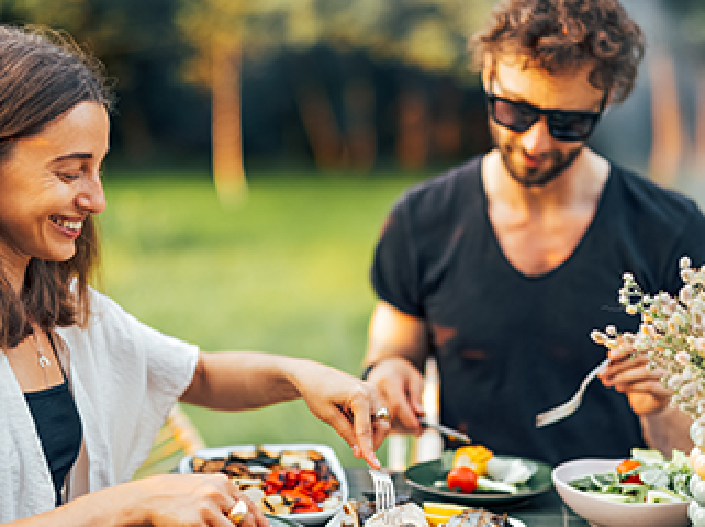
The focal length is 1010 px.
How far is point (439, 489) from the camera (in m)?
2.125
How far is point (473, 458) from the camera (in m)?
2.150
